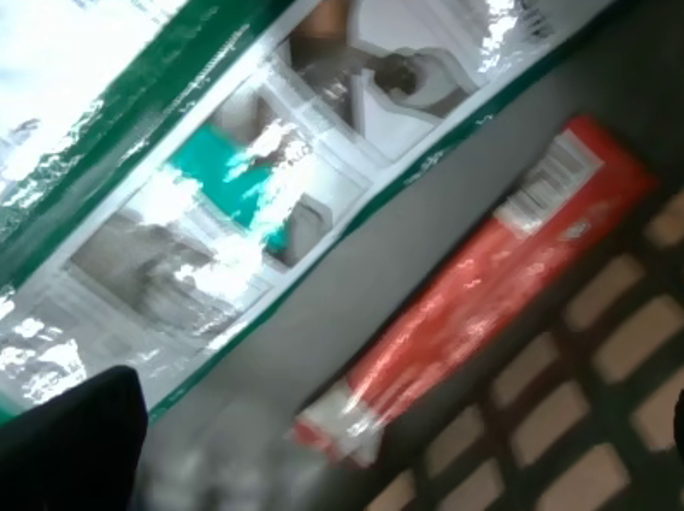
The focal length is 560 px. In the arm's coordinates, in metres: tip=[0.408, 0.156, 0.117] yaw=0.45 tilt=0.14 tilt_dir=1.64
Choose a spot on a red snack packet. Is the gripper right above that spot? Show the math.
Red snack packet: at (510, 253)
Spot straight below the gripper: (386, 198)
Error right in the image ≈ 0.047 m
Error up in the image ≈ -0.024 m
Image right, in the arm's axes = (cos(yaw), sin(yaw)) = (cos(0.45), sin(0.45)) = (0.900, 0.435)
Image up, in the arm's axes = (-sin(yaw), cos(yaw)) = (-0.435, 0.900)
Move = error right × image right + error up × image up = 0.047 × (0.900, 0.435) + (-0.024) × (-0.435, 0.900) = (0.053, -0.001) m
Target = tip + move = (0.408, 0.156) + (0.053, -0.001) = (0.461, 0.155) m
Distance to move = √(0.053² + (-0.001)²) = 0.053 m
Lined up (within 0.02 m)? 0.053 ≥ 0.02, so no
